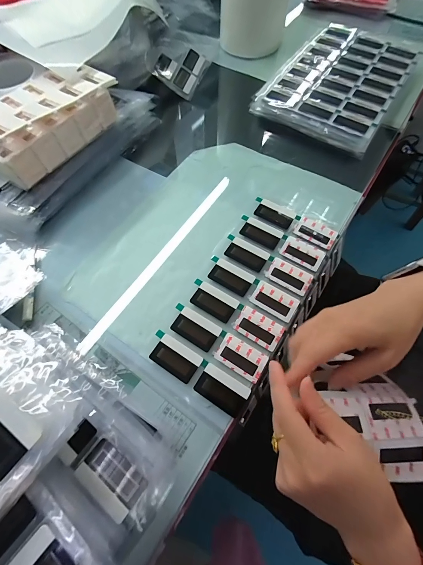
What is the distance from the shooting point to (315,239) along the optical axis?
0.390m

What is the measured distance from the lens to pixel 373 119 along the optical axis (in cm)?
46.6

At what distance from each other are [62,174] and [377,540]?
1.662 ft

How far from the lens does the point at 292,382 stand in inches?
10.11

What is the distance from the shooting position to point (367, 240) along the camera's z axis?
57.20 inches

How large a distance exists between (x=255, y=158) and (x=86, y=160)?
0.872 ft

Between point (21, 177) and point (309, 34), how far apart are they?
0.678 metres

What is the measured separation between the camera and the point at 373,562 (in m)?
0.207

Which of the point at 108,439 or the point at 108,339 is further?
the point at 108,339

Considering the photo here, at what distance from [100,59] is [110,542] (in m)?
0.616

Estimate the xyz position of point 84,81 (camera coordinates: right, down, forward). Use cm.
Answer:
(-17.5, -27.4, 37.6)

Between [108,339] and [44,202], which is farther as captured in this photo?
[44,202]

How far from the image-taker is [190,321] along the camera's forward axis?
13.19 inches

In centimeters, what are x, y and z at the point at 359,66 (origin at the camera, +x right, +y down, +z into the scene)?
(27.5, -40.3, 53.3)

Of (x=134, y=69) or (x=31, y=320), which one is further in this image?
(x=134, y=69)

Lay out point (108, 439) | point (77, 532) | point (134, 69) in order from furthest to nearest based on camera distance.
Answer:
1. point (134, 69)
2. point (108, 439)
3. point (77, 532)

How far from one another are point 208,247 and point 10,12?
57.2 cm

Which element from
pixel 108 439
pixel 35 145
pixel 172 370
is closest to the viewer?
pixel 108 439

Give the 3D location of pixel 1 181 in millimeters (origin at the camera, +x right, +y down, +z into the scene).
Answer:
(-281, -135, 364)

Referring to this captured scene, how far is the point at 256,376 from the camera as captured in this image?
30.8 cm

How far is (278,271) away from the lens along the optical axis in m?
0.366

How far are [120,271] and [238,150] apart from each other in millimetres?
281

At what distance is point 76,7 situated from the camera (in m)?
0.511
